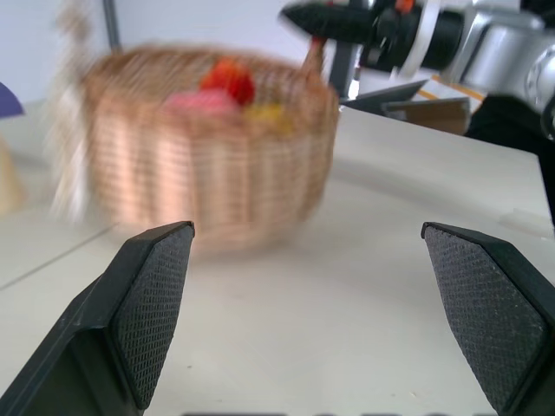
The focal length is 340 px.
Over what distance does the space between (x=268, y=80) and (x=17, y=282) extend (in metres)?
0.271

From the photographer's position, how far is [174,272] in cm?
8.7

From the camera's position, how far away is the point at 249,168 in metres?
0.221

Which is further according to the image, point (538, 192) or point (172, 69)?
point (538, 192)

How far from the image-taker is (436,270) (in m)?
0.097

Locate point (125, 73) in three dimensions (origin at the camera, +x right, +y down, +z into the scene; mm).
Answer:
(-135, -121, 302)

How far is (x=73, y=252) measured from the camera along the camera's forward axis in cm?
27.8

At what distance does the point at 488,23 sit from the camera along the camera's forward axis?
0.897 ft

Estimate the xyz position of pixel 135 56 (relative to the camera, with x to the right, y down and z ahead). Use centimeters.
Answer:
(-13.3, -14.3, 31.8)

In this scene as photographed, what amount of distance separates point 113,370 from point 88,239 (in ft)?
0.878

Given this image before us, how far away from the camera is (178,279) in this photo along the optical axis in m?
0.090

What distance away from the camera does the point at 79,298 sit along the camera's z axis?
0.208ft

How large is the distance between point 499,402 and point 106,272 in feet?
0.272

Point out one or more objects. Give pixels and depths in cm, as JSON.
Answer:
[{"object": "basket", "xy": [199, 183], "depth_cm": 21.7}]

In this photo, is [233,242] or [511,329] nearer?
[511,329]

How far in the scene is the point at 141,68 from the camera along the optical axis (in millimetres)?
317

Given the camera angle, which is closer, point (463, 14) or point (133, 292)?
point (133, 292)

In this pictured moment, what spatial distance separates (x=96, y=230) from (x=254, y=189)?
165mm
